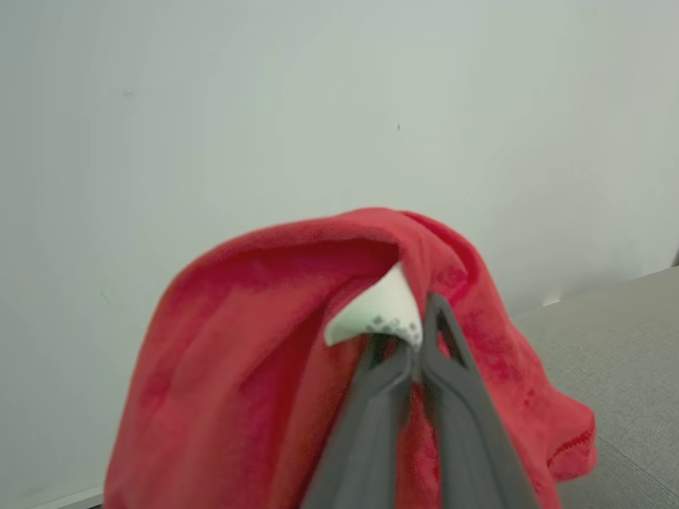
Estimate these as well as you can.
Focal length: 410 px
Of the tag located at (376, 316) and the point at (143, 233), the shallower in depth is the tag located at (376, 316).
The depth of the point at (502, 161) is 30.8 inches.
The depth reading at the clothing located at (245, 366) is 3.9 inches.
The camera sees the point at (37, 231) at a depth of 19.5 inches.
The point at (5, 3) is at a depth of 16.6 inches.
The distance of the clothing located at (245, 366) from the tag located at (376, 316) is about 1.3 inches.
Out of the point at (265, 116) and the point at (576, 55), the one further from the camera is the point at (576, 55).
